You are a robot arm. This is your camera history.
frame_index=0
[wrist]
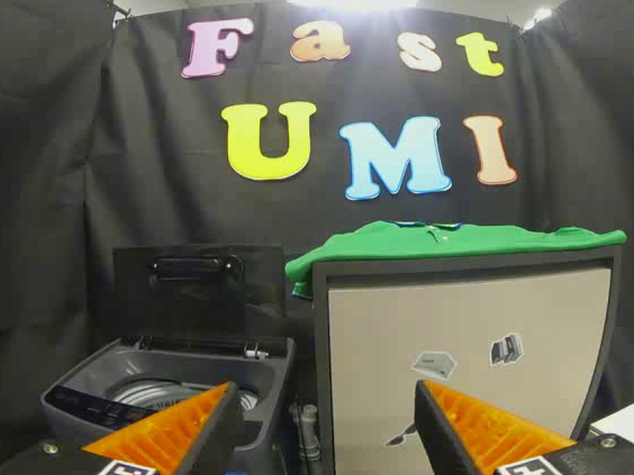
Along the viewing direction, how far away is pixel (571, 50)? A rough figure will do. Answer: About 95 cm.
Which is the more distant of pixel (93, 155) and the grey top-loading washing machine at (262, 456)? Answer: Pixel (93, 155).
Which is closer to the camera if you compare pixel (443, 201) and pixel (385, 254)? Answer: Pixel (385, 254).
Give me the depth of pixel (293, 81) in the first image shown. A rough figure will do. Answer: About 122 cm.
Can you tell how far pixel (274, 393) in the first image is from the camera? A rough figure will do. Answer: About 48 cm.
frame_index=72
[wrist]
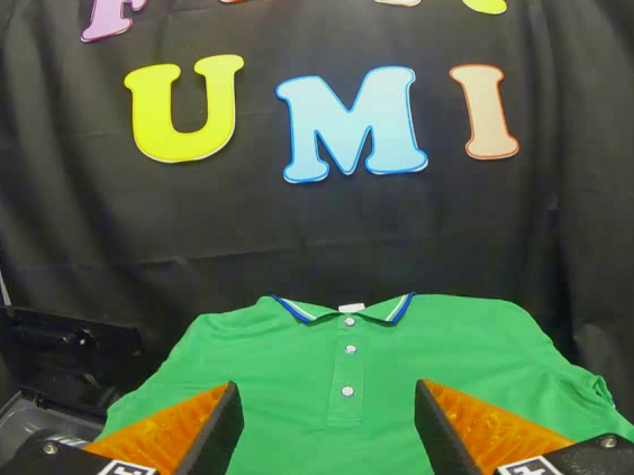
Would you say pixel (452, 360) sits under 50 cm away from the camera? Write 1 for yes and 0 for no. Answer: 1
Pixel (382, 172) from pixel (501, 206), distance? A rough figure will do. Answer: About 33 cm.
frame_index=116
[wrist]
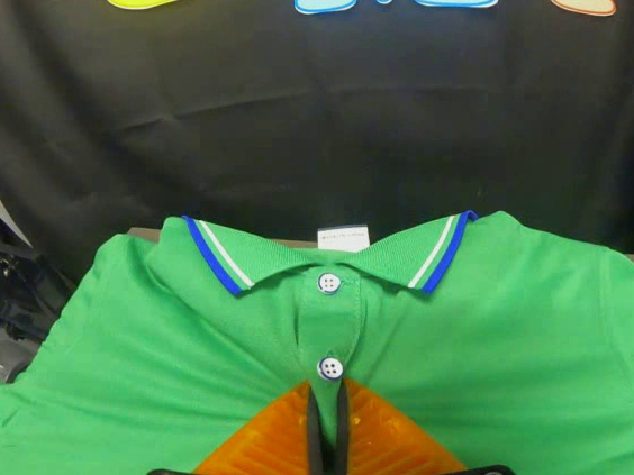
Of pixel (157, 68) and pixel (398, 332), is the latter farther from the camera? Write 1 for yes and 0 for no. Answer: 0
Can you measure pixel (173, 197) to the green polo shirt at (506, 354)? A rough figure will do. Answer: About 79 cm.
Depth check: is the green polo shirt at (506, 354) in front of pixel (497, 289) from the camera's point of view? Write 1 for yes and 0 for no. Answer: 1
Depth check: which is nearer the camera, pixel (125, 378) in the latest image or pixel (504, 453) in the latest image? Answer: Pixel (504, 453) in the latest image.
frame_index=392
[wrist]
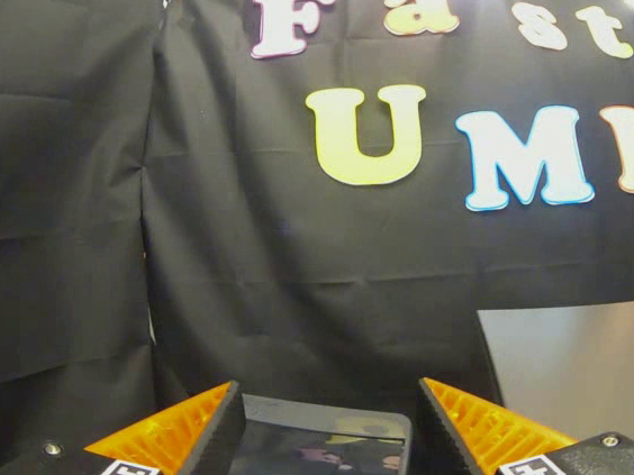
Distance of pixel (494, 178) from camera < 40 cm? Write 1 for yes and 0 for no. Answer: 0
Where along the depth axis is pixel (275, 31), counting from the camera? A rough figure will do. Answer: About 96 cm.
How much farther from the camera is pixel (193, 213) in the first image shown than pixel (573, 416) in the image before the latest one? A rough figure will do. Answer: 101 cm.
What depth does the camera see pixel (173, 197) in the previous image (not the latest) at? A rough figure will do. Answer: About 79 cm.
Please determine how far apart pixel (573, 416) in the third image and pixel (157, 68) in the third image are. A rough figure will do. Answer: About 80 cm.
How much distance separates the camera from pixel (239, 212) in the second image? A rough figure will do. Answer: About 90 cm.
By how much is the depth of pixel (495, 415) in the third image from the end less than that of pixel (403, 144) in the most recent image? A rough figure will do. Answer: 82 cm.
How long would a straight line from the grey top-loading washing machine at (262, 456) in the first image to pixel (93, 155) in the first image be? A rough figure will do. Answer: About 112 cm.
